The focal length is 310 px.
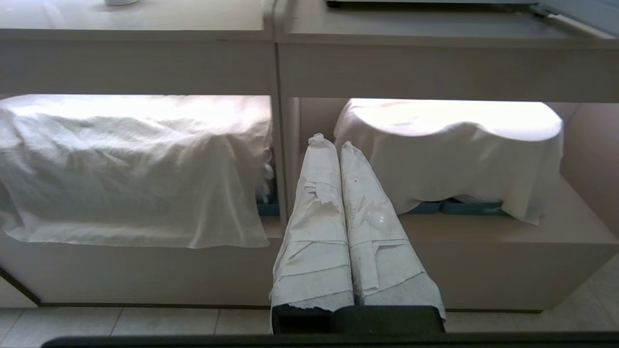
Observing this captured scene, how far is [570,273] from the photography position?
881mm

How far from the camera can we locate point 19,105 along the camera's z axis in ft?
2.63

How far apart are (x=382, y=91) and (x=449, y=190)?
15.26 inches

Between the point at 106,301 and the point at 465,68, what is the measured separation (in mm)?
1195

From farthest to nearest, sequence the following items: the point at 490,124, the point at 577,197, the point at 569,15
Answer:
the point at 577,197, the point at 490,124, the point at 569,15

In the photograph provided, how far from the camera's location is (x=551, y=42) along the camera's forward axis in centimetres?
44.3

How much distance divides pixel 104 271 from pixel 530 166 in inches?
44.35

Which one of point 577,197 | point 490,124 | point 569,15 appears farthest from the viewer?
point 577,197

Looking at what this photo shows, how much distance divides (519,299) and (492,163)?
0.56 m

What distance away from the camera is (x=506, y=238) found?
790 millimetres

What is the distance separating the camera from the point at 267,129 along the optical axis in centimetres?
75.9

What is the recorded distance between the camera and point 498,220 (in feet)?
2.71

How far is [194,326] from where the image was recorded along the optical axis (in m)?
1.01

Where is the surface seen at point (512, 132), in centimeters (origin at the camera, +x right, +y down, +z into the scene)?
(44.3, -9.3, 68.8)

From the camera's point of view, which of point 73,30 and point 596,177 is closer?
point 73,30

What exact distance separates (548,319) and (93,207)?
4.673 ft

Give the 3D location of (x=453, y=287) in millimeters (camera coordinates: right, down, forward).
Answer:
(423, 336, 935)

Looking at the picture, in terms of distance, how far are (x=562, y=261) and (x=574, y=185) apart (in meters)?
0.24

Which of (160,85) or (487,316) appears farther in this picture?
(487,316)

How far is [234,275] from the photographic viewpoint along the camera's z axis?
89.4 centimetres

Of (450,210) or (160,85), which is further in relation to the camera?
(450,210)

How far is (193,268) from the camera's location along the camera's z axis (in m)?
0.87

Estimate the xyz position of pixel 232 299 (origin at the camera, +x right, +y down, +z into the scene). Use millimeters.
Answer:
(-250, 394, 995)
